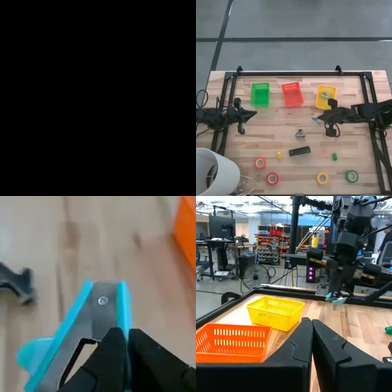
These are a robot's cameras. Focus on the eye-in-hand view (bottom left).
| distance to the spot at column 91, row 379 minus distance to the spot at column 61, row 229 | -0.235 metres |
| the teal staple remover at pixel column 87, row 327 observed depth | 0.111 metres |
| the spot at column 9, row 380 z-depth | 0.224 metres |
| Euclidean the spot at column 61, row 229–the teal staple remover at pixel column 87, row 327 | 0.209 metres |
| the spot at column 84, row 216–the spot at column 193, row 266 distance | 0.123 metres |
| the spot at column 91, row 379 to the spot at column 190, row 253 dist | 0.256 metres |
